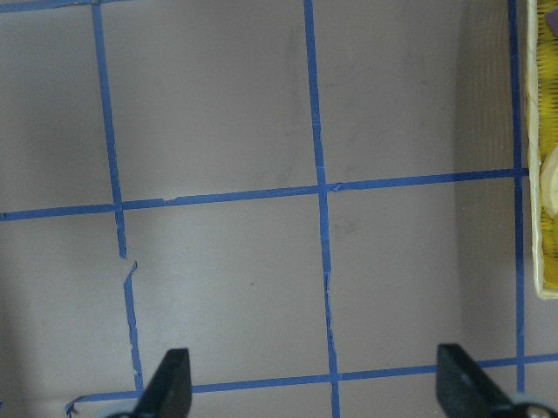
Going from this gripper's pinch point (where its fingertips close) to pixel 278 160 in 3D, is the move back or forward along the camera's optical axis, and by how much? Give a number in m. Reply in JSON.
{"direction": "forward", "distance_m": 0.321}

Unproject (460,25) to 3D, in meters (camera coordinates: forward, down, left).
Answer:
(0.468, -0.215, -0.210)

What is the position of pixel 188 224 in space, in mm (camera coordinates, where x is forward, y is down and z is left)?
(488, 16, 110)

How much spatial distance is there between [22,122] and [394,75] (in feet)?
1.444

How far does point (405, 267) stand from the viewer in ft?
1.626

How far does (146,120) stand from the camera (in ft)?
1.560

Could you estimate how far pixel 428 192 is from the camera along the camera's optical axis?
0.487m

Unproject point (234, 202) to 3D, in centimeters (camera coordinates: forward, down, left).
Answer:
(48.6, -1.0, 5.5)

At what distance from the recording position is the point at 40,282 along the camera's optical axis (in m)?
0.493

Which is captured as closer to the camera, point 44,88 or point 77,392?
point 44,88

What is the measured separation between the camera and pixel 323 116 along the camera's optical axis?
477 mm

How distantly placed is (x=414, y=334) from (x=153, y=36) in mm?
476

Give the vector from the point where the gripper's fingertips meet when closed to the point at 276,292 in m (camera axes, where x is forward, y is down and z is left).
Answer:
(0.337, 0.042, 0.016)

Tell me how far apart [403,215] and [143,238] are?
31.5 centimetres

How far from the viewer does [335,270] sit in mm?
495

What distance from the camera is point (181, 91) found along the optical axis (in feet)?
1.550

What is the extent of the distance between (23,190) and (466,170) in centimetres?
53.0

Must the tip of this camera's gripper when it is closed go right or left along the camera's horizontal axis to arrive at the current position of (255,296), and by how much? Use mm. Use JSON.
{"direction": "left", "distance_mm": 43}

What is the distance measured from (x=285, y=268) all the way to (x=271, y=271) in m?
0.017

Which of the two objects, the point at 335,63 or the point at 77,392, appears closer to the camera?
the point at 335,63

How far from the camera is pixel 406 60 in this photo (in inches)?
18.55

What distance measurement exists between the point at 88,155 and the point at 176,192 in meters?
0.112

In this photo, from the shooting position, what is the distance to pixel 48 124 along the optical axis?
475 millimetres

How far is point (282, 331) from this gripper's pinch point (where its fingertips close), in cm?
35.4
